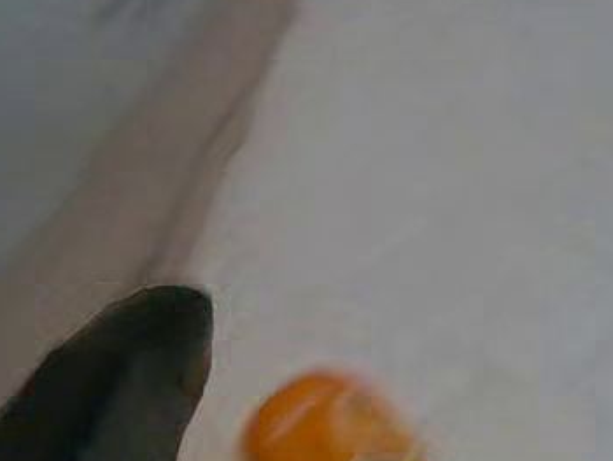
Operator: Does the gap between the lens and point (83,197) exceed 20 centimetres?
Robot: yes
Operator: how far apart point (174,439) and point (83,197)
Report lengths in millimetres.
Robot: 348 millimetres
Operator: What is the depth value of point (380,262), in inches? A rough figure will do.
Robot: 16 inches
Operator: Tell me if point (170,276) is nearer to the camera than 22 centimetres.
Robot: no
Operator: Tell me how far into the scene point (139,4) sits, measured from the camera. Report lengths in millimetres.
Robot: 540 millimetres
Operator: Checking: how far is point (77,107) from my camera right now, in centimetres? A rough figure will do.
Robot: 43 centimetres
